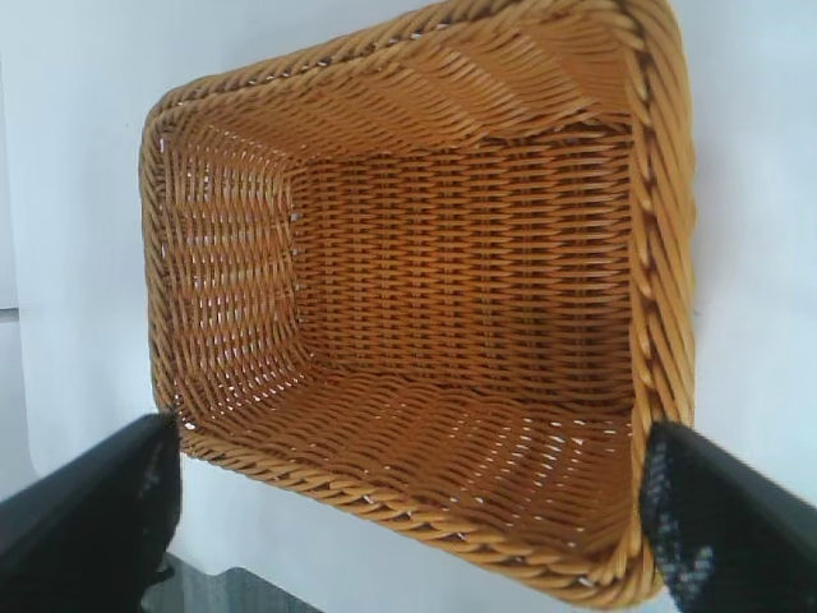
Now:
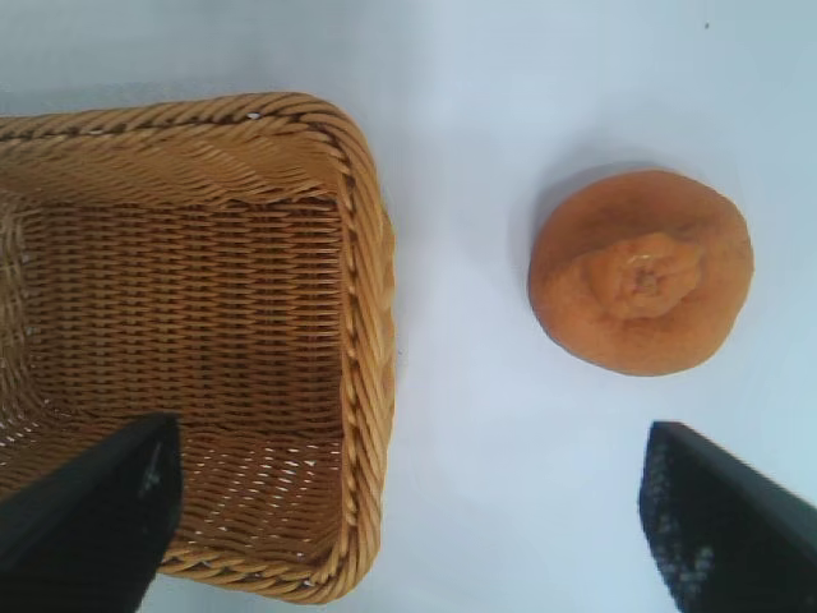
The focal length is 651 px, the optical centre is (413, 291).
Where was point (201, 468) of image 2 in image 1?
[455, 432]
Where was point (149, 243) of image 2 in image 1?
[402, 193]
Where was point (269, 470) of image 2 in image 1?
[530, 443]
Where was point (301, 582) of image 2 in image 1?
[576, 579]
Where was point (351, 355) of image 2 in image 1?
[646, 294]
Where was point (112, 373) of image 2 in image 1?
[369, 329]
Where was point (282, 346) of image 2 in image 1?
[543, 302]
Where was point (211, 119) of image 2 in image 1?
[465, 16]
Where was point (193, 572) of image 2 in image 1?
[446, 543]
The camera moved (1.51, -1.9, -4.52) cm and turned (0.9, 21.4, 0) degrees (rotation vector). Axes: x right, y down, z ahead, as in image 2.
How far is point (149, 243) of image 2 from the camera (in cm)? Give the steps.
In image 1: (402, 193)
Lens distortion: small
With the camera's turn undone = (402, 193) rotated by (-0.9, -21.4, 0) degrees = (145, 196)
Parallax in y = 196 - 243 = -47 px
Pixels from centre = 196 - 291 = -95 px
Depth = (focal length × move down - pixels from centre × move ahead) / parallax = (651 × (-1.9) - (-95) × (-4.52)) / (-47) = (-1236.9 - 429.4) / (-47) = -1666.3 / (-47) = 35.5 cm
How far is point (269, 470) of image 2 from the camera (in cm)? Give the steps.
In image 1: (530, 443)
Lens distortion: small
With the camera's turn undone = (530, 443) rotated by (-0.9, -21.4, 0) degrees = (284, 454)
Parallax in y = 454 - 470 = -16 px
Pixels from centre = 454 - 291 = 163 px
Depth = (focal length × move down - pixels from centre × move ahead) / parallax = (651 × (-1.9) - 163 × (-4.52)) / (-16) = (-1236.9 - (-736.76)) / (-16) = -500.14 / (-16) = 31.3 cm
